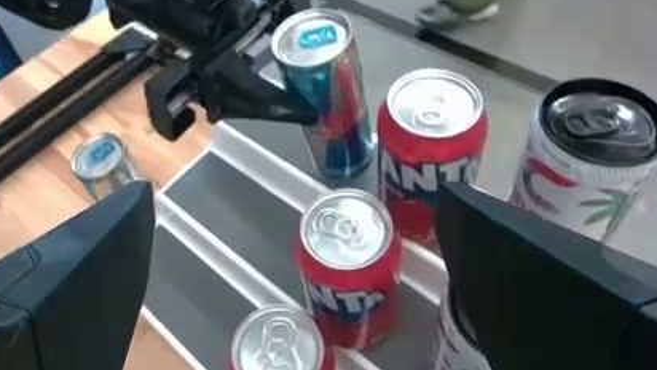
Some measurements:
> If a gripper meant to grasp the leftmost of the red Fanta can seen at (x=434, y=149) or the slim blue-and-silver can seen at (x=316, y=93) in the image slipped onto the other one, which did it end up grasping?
the red Fanta can
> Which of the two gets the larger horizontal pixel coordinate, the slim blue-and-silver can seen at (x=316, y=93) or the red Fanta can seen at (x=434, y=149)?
the red Fanta can
